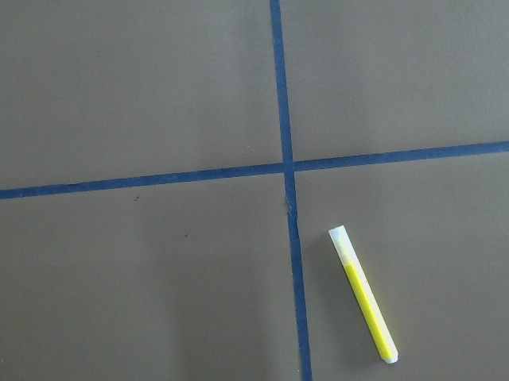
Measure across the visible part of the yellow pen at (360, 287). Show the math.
Physical span ≈ 13.3 cm
Edge pixels: (336, 228), (392, 362)
Apparent span = √((392 − 336)² + (362 − 228)²) = 145 px
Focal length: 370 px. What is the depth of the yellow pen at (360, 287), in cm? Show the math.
Depth = focal length × physical span / apparent span = 370 × 13.3 / 145 = 33.9 cm
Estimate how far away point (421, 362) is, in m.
0.345
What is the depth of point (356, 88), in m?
0.368
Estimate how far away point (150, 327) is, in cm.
37.2
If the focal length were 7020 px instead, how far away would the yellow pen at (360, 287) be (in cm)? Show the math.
Depth = focal length × physical span / apparent span = 7020 × 13.3 / 145 = 643.9 cm
